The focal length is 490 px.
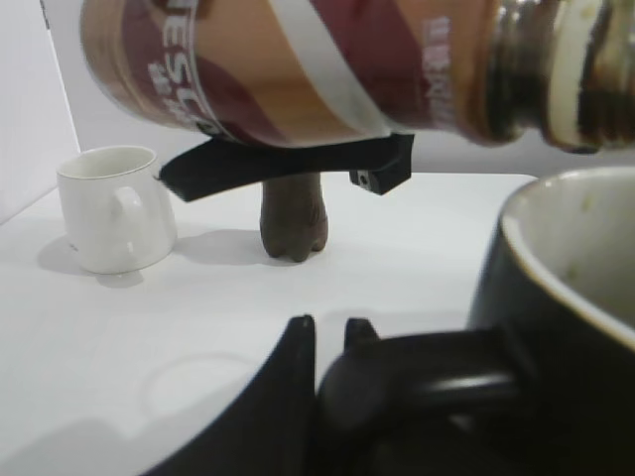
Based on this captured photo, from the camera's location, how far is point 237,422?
7.4cm

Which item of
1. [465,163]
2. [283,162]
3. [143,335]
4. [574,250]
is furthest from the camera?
[465,163]

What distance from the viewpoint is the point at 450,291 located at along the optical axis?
383 mm

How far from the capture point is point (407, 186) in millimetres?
573

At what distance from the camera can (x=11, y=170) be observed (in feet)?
1.73

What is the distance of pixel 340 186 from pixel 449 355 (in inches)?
19.96

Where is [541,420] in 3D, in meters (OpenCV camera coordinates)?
(0.032, 0.029, 0.071)

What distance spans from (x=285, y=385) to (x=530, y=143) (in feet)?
2.01

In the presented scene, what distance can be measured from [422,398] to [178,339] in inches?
11.77

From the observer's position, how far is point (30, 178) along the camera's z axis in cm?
55.6

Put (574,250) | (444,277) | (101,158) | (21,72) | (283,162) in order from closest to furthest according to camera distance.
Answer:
1. (574,250)
2. (283,162)
3. (444,277)
4. (101,158)
5. (21,72)

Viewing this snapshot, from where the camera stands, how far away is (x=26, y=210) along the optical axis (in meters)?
0.54

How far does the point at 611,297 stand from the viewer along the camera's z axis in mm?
121

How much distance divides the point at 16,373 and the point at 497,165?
1.830 ft

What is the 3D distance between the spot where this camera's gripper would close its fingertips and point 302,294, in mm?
265

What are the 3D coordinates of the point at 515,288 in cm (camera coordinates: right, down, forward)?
(3.1, 1.0, 7.6)

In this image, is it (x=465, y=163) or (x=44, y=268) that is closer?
(x=44, y=268)

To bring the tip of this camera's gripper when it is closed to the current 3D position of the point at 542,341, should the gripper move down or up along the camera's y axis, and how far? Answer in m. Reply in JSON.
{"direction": "up", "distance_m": 0.018}

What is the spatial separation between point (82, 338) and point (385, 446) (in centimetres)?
33.0

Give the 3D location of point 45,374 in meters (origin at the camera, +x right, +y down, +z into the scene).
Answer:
(-0.173, 0.098, 0.313)

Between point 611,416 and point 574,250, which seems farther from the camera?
point 574,250

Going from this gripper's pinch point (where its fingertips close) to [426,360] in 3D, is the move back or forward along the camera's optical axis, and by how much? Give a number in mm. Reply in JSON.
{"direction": "back", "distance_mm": 47}

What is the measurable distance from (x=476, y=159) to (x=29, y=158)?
53.5cm

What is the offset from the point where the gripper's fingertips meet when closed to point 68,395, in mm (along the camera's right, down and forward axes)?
(-153, 70, 178)

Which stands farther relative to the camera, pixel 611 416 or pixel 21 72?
pixel 21 72

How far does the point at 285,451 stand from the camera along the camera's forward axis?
0.07 m

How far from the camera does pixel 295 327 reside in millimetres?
108
